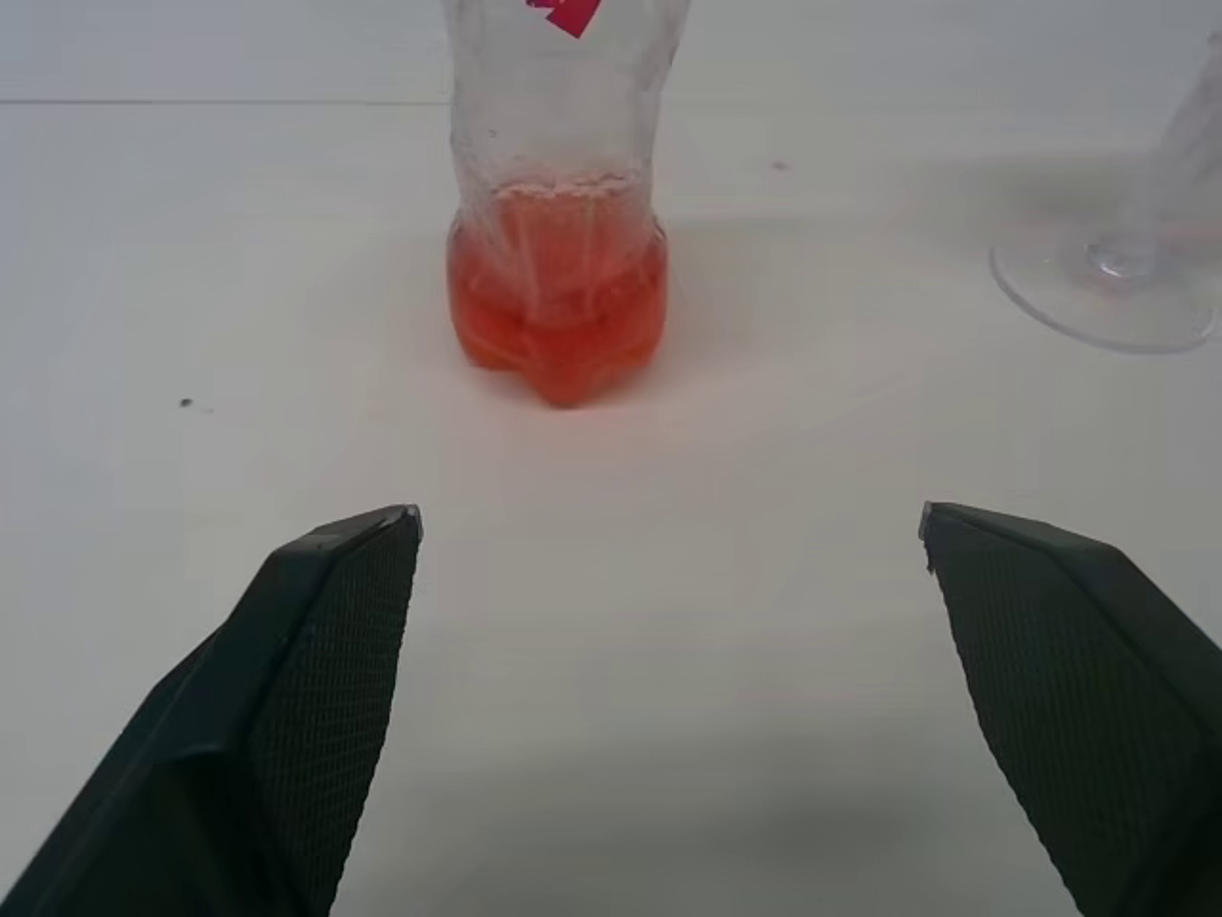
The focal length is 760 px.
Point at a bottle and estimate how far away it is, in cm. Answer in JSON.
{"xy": [558, 239], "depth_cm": 16.7}
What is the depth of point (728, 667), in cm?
13.0
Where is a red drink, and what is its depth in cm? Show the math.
Position in the image: (558, 287)
Edge pixels: (451, 300), (665, 292)
Size in pixels = √((665 - 451)² + (300 - 292)²) = 214 px
Physical size ≈ 5.3 cm
Depth = focal length × physical size / size in pixels = 760 × 5.3 / 214 = 18.8 cm
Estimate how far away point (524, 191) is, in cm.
16.0
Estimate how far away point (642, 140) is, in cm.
16.3
